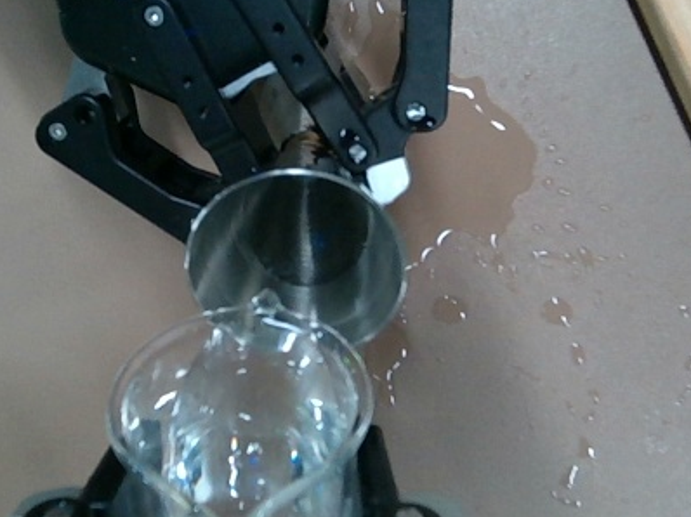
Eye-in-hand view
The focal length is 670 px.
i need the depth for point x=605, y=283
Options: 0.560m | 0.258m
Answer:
0.258m
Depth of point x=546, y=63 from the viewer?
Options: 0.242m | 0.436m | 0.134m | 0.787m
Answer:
0.242m
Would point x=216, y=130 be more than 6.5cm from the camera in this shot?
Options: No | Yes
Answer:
Yes
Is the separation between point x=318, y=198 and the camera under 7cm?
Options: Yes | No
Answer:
No
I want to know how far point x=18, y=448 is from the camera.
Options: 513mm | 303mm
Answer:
303mm
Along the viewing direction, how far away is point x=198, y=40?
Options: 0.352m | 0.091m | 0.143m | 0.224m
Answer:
0.143m
